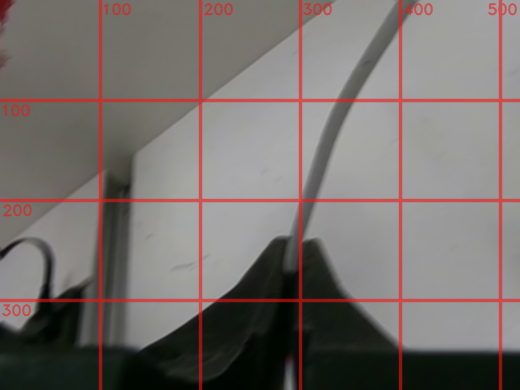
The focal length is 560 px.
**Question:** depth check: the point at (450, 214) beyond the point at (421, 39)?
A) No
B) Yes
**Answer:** A

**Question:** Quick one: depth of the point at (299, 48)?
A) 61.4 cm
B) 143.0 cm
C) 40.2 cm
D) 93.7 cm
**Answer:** A

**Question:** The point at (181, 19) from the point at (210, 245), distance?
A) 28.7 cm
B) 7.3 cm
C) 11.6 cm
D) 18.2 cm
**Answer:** A

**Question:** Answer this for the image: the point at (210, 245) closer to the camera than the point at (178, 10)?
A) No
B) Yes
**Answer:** B

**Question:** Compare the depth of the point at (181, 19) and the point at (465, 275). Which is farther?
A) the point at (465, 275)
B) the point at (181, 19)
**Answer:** B

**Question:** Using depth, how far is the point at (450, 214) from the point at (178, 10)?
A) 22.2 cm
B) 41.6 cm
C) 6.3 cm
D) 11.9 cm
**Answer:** B

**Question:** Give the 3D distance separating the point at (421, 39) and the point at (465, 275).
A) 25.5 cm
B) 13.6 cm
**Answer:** A

